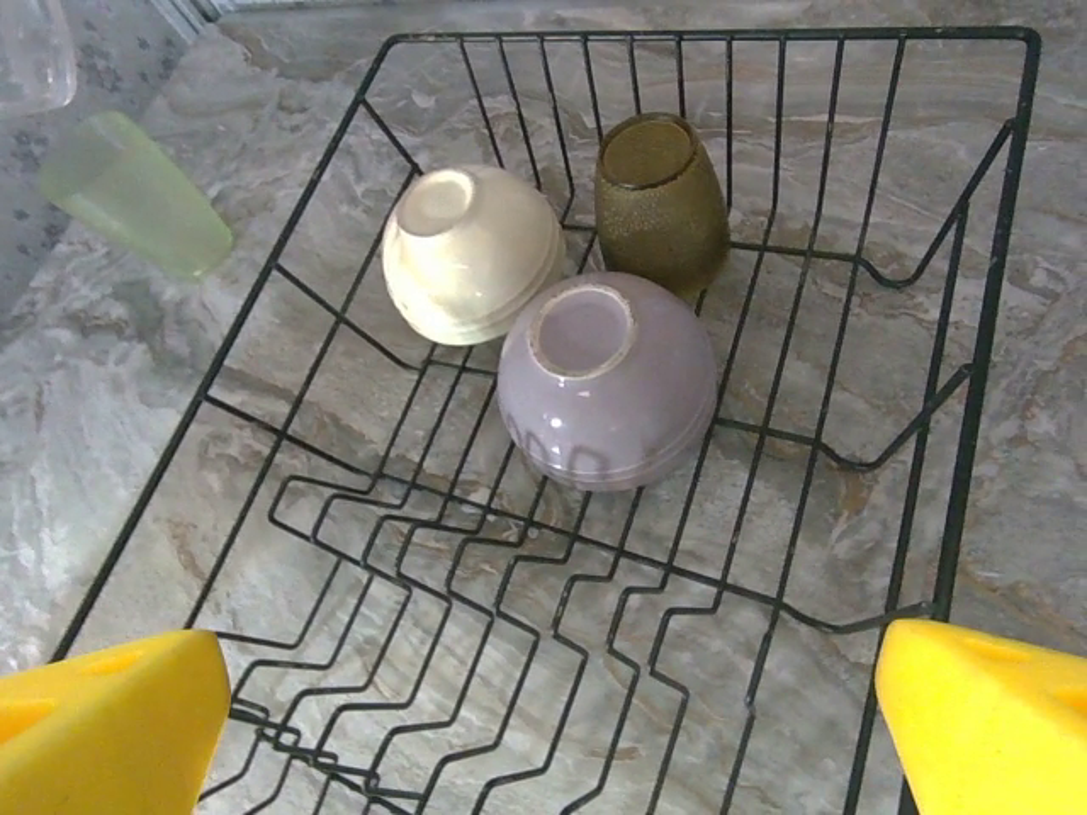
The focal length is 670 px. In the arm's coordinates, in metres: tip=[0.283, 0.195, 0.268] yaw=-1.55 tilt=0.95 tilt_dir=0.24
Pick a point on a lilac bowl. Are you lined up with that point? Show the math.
Lilac bowl: pixel (607, 381)
Going straight down, the gripper lands at: (711, 721)
Gap right in the image ≈ -0.020 m
Gap up in the image ≈ 0.133 m
Image right, in the arm's axes = (cos(yaw), sin(yaw)) = (cos(-1.55), sin(-1.55)) = (0.021, -1.000)
Image up, in the arm's axes = (-sin(yaw), cos(yaw)) = (1.000, 0.021)
Move = gap right × image right + gap up × image up = -0.020 × (0.021, -1.000) + 0.133 × (1.000, 0.021) = (0.133, 0.023) m
Goal = tip + move = (0.283, 0.195) + (0.133, 0.023) = (0.416, 0.218) m
Length of the move = √(0.133² + 0.023²) = 0.135 m
Lined up (within 0.02 m)? 0.135 ≥ 0.02, so no
